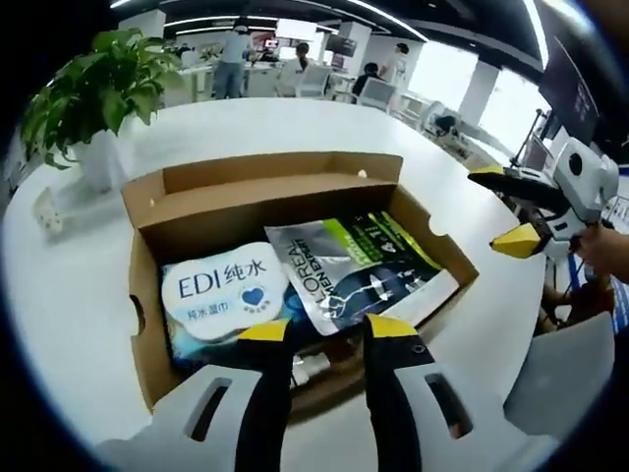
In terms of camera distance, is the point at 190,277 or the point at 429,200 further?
the point at 429,200

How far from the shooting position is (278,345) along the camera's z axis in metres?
0.078

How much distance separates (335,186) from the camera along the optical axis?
220 mm

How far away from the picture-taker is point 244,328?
0.409 ft

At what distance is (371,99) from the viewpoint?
2374 mm

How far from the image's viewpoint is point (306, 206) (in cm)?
20.4

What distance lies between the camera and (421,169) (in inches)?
21.21

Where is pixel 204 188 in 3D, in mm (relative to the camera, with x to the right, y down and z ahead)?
(-170, -57, 261)

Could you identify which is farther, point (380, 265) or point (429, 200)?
point (429, 200)

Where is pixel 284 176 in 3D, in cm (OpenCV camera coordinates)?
(-6.3, -8.3, 32.8)

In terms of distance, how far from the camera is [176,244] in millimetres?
151

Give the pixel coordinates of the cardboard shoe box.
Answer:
(145, 324)

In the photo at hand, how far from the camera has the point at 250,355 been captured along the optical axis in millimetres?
68

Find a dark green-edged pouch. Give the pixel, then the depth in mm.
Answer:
(354,270), 172 mm

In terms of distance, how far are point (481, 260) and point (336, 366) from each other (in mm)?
354

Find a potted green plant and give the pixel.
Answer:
(93, 88)

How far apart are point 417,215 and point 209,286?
0.227m

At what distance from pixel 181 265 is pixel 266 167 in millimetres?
210

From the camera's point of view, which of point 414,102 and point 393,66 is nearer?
point 393,66

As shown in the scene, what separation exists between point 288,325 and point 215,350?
70 mm

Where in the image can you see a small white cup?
[44, 211]
